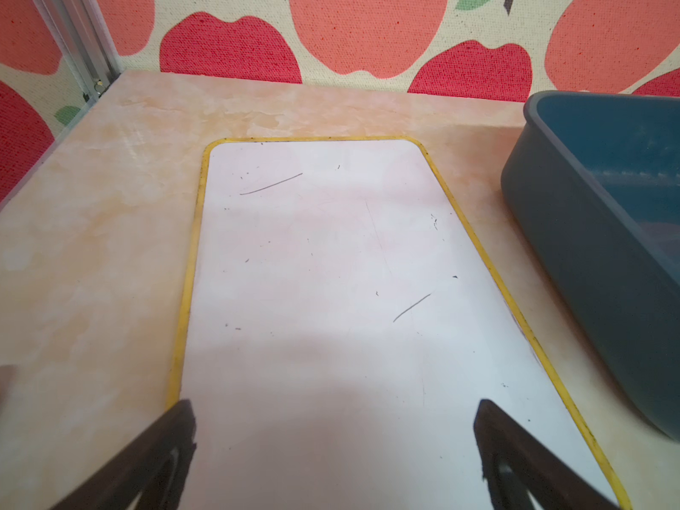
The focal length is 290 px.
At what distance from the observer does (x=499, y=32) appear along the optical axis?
36.2 cm

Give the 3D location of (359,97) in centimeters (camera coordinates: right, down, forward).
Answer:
(2.3, -18.0, 34.6)

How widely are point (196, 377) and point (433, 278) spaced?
153 millimetres

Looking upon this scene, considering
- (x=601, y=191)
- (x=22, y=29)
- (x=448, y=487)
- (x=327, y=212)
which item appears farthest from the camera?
(x=22, y=29)

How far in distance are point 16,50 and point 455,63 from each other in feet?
1.580

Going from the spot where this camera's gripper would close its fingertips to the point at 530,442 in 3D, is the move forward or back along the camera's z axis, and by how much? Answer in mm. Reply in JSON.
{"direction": "back", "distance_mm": 22}

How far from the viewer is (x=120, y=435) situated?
130 mm

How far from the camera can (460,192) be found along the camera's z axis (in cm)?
25.7

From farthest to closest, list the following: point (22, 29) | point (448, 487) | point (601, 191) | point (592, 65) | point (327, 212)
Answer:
point (592, 65) → point (22, 29) → point (327, 212) → point (601, 191) → point (448, 487)

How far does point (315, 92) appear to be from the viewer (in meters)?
0.340

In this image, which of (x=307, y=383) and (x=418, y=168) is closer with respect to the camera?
(x=307, y=383)

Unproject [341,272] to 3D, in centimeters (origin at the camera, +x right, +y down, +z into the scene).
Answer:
(0.1, 1.1, 19.3)

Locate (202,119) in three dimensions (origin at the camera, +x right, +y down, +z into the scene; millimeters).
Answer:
(-138, -127, 282)

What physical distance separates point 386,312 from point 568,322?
0.407 ft

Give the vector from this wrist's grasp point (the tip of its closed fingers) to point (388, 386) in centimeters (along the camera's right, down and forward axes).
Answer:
(2.7, 1.7, 5.9)

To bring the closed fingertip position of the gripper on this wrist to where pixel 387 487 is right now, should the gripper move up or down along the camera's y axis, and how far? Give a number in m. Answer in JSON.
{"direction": "down", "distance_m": 0.049}

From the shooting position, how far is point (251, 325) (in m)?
0.165

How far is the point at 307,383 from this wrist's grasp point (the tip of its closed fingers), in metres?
0.059

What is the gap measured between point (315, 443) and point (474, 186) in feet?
0.769

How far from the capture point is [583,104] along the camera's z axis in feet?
0.786

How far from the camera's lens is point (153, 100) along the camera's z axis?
293 mm

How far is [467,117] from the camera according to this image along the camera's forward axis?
1.132 ft

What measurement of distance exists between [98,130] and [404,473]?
0.343 metres

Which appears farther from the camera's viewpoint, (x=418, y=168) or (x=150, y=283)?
(x=418, y=168)

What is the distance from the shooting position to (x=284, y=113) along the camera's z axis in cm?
30.5

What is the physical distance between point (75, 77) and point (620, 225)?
0.522 metres
